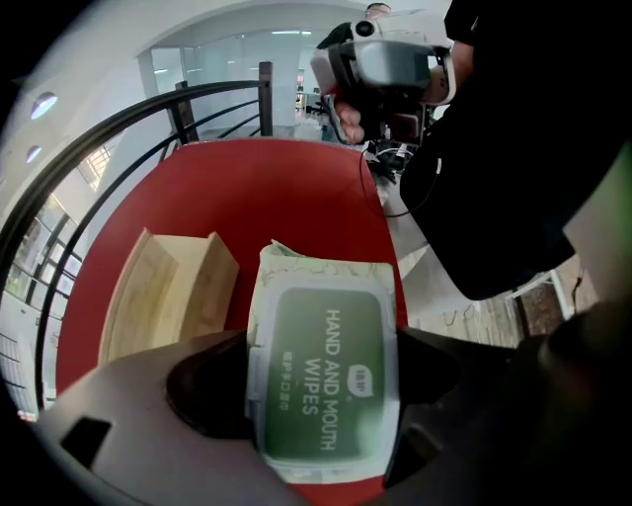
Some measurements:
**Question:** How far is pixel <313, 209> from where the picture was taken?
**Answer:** 28.5 centimetres

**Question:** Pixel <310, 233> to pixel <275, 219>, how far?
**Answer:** 7.1 centimetres

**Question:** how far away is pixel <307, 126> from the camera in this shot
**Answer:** 302.8 centimetres

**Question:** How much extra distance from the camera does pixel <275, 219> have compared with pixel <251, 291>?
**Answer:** 7.0 centimetres

